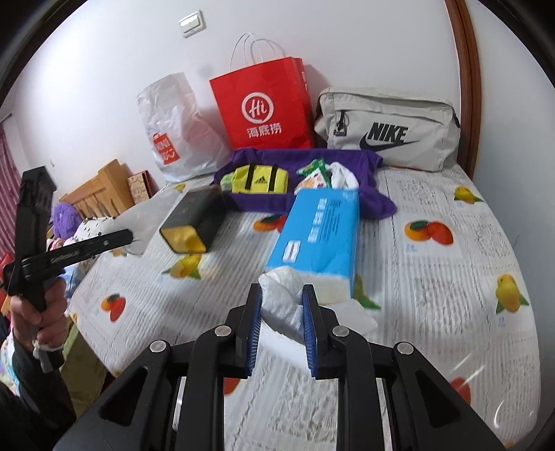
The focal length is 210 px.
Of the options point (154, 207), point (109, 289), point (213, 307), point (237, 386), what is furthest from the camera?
point (109, 289)

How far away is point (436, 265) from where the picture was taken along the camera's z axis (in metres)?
0.23

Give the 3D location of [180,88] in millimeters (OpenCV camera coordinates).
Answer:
(-266, -387, 416)

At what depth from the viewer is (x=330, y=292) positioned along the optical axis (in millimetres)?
210

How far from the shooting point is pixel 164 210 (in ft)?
0.77

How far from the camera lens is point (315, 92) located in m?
0.51

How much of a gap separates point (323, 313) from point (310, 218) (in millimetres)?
172

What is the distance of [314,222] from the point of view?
0.805 ft

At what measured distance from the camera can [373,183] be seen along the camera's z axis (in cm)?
36.1

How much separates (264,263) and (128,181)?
3.264 ft

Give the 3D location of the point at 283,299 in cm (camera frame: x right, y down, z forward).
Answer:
(0.1, 3.0, 9.8)

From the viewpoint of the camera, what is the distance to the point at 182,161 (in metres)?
0.53

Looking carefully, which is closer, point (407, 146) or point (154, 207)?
point (154, 207)

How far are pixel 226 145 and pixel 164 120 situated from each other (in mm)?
207

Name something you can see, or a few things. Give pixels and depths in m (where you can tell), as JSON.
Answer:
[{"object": "red bag", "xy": [267, 104], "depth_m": 0.457}, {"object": "blue tissue pack", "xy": [319, 236], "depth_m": 0.227}, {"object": "crumpled white tissue", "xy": [279, 295], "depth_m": 0.099}, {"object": "purple cloth", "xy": [305, 163]}, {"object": "clear bag", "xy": [139, 219]}, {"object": "grey Nike pouch", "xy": [389, 128], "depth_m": 0.380}]

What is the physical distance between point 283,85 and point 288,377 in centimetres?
55.0

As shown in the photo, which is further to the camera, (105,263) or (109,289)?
(105,263)

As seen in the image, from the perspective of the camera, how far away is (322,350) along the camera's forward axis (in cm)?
6.6
